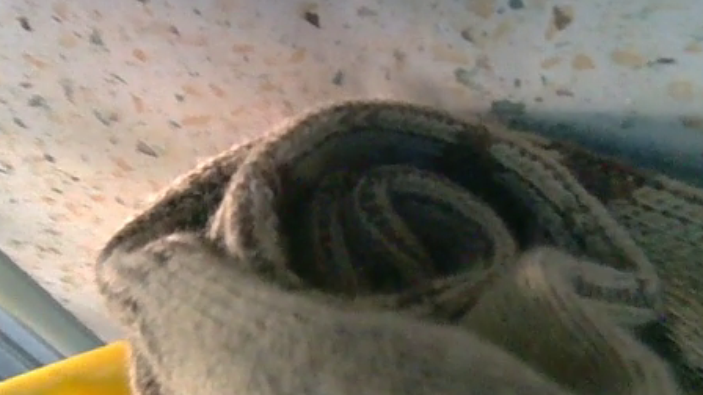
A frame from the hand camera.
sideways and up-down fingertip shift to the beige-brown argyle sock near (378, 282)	Right by 0.5 cm / up by 2.3 cm
